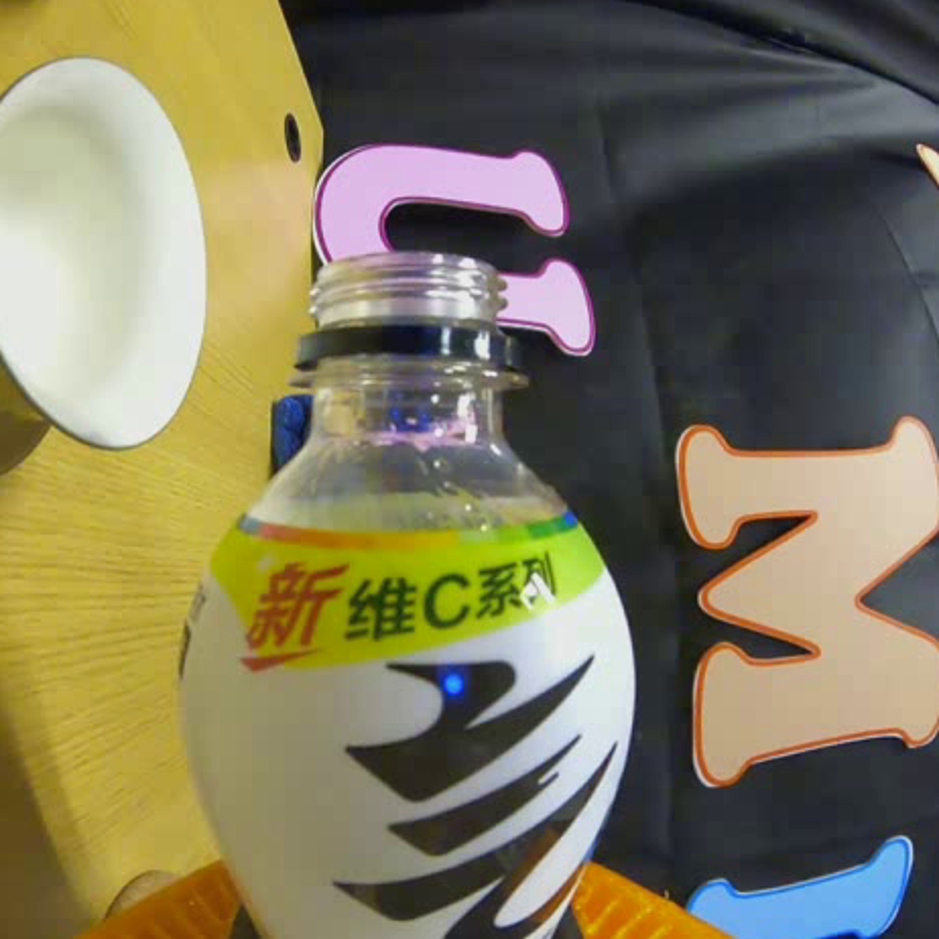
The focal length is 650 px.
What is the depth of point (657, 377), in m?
0.618
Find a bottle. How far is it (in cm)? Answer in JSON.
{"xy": [409, 639], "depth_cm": 6.3}
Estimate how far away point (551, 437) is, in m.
0.623
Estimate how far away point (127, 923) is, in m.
0.089
